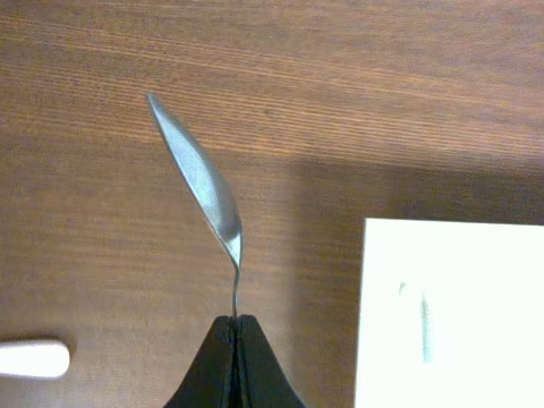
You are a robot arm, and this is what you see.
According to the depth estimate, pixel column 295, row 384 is 0.265 meters from the camera.
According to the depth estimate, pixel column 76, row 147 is 0.244 meters from the camera.
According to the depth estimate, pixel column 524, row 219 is 0.278 meters from the camera.
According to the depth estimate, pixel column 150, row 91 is 0.249 meters from the camera.
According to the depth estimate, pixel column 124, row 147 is 0.248 meters from the camera.
